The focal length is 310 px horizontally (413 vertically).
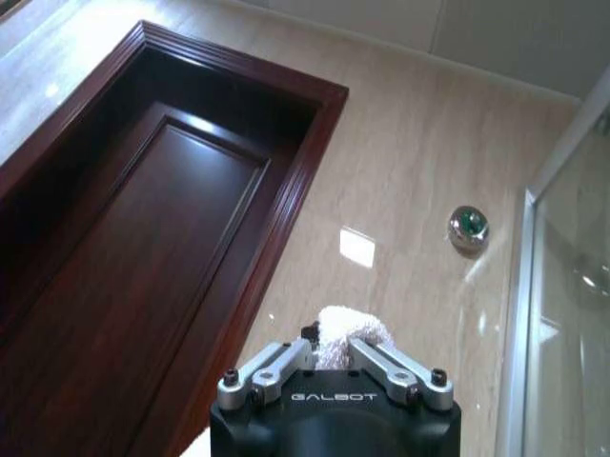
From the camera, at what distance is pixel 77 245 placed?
0.89m

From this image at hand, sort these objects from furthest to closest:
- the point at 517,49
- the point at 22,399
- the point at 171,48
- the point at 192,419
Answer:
the point at 171,48 > the point at 517,49 > the point at 22,399 > the point at 192,419

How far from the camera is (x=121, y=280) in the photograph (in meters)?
0.83

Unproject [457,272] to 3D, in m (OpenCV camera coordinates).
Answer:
(0.339, 0.069, 0.699)

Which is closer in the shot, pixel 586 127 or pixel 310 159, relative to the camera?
pixel 586 127

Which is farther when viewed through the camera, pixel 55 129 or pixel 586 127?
pixel 55 129

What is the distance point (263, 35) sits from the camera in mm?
1100

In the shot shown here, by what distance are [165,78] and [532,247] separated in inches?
46.49

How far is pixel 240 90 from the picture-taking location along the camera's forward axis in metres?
1.02

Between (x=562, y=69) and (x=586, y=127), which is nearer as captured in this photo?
(x=586, y=127)

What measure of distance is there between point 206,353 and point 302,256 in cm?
29.0

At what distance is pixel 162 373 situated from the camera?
0.73 meters

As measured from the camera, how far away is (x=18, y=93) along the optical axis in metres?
1.01

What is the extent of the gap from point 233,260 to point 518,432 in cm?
67.9

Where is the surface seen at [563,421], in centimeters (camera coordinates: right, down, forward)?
(42.4, 23.6, 51.1)

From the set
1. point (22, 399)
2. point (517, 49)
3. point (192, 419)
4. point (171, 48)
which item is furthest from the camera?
point (171, 48)

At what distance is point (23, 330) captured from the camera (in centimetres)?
78.7

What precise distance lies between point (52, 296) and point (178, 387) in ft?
1.39

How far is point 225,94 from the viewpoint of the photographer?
1.05m

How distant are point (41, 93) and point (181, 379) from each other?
882 millimetres

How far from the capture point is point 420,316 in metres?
0.66

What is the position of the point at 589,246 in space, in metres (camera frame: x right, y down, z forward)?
(0.514, 0.019, 0.563)

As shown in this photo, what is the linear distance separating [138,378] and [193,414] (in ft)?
0.75
